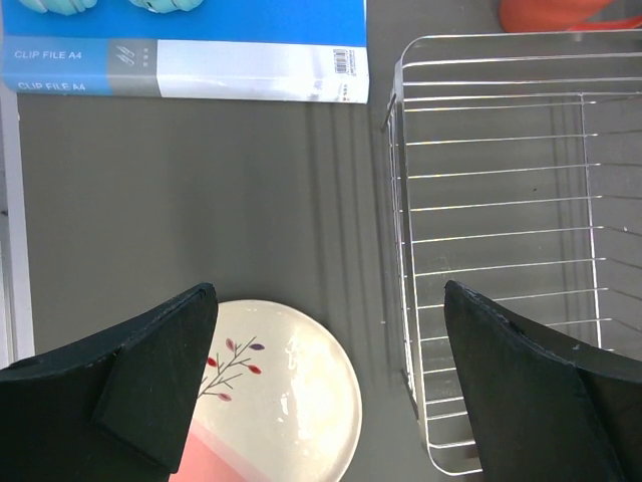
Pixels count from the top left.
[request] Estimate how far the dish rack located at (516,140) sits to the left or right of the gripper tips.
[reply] 19 cm right
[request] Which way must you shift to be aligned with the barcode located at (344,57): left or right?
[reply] right
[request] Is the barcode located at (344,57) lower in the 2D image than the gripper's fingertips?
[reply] no
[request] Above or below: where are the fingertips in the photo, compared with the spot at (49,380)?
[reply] above
